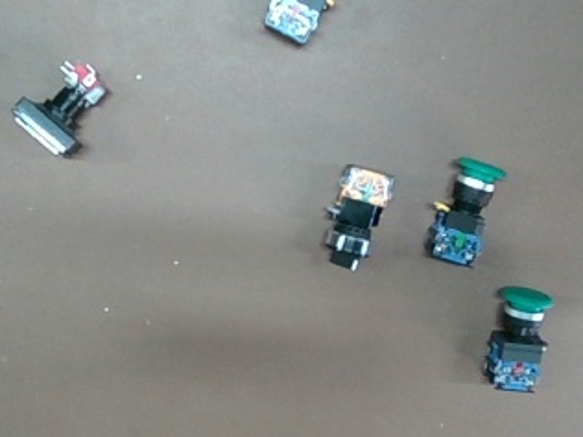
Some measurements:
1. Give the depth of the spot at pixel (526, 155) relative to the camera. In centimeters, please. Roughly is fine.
About 56 centimeters.
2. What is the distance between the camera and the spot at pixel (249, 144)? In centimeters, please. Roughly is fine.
It's roughly 55 centimeters from the lens.
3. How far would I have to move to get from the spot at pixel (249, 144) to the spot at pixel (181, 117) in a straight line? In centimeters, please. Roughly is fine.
Just about 6 centimeters.
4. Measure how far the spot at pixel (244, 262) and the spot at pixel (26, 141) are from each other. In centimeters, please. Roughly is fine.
Close to 19 centimeters.
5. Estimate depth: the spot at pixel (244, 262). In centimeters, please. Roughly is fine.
56 centimeters.
